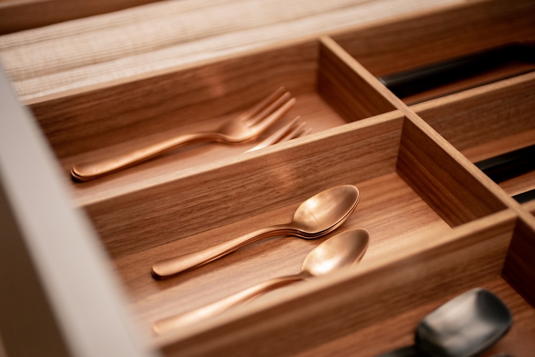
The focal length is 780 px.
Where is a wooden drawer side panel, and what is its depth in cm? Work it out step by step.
Position in the image: (442, 178)
Edge pixels: (402, 137), (484, 215)
Span in pixels = sqrt((484 - 402)^2 + (215 - 137)^2) = 113 px
Physical span ≈ 7.3 cm
Depth = focal length * physical span / span in pixels = 780 * 7.3 / 113 = 50.4 cm
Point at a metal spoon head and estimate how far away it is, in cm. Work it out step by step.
Position in the image: (326, 210)
Edge pixels: (295, 228), (358, 190)
Span in pixels = sqrt((358 - 295)^2 + (228 - 190)^2) = 74 px
Physical span ≈ 4.7 cm
Depth = focal length * physical span / span in pixels = 780 * 4.7 / 74 = 49.5 cm
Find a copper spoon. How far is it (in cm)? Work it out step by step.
Position in the image: (310, 268)
Edge pixels: (154, 332), (367, 239)
Span in pixels = sqrt((367 - 154)^2 + (332 - 239)^2) = 232 px
Physical span ≈ 14.0 cm
Depth = focal length * physical span / span in pixels = 780 * 14.0 / 232 = 47.1 cm
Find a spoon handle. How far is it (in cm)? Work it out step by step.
Position in the image: (223, 304)
Edge pixels: (152, 331), (308, 274)
Span in pixels = sqrt((308 - 152)^2 + (331 - 274)^2) = 166 px
Physical span ≈ 9.4 cm
Depth = focal length * physical span / span in pixels = 780 * 9.4 / 166 = 44.2 cm
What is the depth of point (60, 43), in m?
0.607
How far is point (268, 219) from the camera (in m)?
0.516
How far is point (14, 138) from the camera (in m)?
0.385
